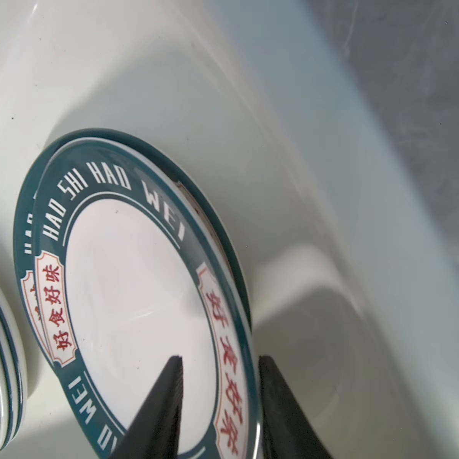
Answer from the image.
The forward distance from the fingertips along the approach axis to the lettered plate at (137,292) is 54 mm.
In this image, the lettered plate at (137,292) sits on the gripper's left.
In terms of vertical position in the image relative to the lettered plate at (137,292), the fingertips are further down.
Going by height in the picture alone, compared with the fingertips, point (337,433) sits lower.
